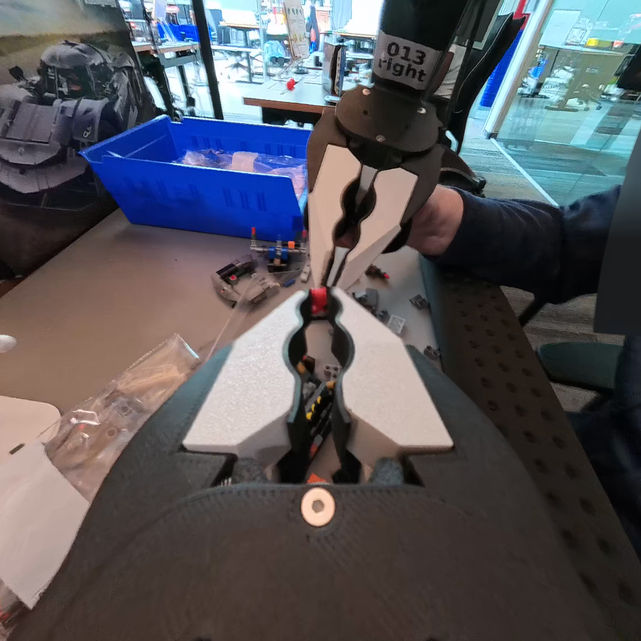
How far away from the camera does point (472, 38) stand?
1.172 m

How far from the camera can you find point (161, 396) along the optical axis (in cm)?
22.2

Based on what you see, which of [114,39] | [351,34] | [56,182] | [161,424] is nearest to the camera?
[161,424]

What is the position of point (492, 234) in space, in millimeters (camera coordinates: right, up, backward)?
(196, 98, -307)

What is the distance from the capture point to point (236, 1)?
151.02 inches

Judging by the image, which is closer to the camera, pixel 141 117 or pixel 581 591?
pixel 581 591

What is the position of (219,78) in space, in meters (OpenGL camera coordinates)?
(-1.719, 4.103, -4.561)

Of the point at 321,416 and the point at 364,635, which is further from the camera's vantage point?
the point at 321,416

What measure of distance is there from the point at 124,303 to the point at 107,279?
5.6 cm

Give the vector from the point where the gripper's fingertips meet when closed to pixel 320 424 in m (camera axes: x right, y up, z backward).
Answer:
(0.000, -0.097, -0.059)

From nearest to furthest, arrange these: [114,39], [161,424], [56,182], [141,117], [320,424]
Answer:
1. [161,424]
2. [320,424]
3. [56,182]
4. [114,39]
5. [141,117]

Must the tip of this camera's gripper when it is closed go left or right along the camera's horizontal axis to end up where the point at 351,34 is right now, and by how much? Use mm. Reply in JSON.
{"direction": "right", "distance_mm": 492}

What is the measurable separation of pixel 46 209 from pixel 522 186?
3224 millimetres

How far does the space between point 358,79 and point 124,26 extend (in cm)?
194.2

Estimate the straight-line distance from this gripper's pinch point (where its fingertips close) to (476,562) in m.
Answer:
0.124

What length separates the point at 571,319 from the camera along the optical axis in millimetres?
1385

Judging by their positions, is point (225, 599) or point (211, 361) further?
point (211, 361)

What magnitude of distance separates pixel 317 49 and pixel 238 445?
6453 mm

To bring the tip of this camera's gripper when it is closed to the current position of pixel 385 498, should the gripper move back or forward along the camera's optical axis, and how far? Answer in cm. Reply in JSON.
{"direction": "back", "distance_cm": 10.1}

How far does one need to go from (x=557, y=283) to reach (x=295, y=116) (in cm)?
156.5

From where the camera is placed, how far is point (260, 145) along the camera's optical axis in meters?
0.492

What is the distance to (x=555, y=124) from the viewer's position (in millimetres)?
3276

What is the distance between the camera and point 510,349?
274 mm

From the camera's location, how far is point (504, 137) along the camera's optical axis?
3.373 metres

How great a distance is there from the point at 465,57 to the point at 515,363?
1.605 m

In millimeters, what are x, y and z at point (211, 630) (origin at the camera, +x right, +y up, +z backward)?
(-15, -42, -37)

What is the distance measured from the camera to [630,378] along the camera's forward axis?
23.8 cm
